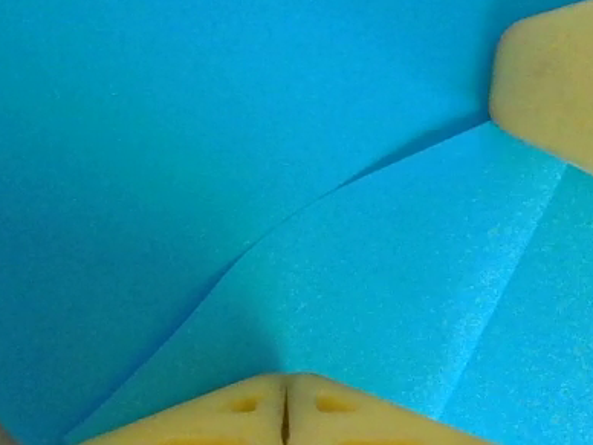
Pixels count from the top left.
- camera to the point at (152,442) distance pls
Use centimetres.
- 7.2cm
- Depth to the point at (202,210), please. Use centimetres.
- 7.5cm
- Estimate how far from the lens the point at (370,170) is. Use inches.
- 3.6in
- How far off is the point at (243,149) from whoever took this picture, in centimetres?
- 7.7cm
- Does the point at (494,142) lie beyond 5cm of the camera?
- Yes
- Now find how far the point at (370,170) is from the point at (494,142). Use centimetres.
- 2.3cm
